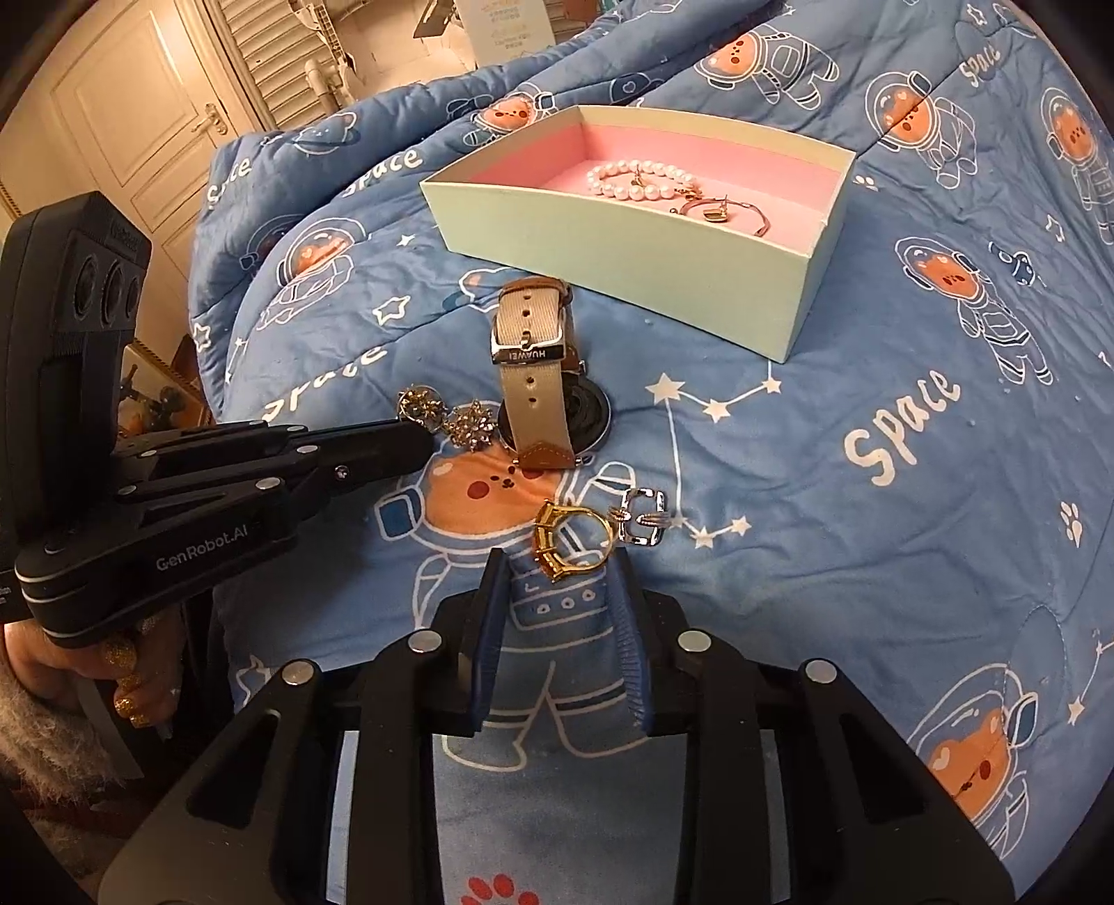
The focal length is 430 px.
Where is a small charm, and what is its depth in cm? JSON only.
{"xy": [470, 425], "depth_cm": 15.3}
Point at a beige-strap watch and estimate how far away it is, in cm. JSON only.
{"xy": [531, 331], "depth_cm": 10.6}
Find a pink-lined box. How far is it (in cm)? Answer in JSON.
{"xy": [516, 202], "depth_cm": 16.5}
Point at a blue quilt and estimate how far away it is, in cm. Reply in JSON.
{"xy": [891, 504], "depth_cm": 10.5}
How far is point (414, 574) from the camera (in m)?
0.125
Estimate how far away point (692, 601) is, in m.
0.108
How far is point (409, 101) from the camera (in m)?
0.257
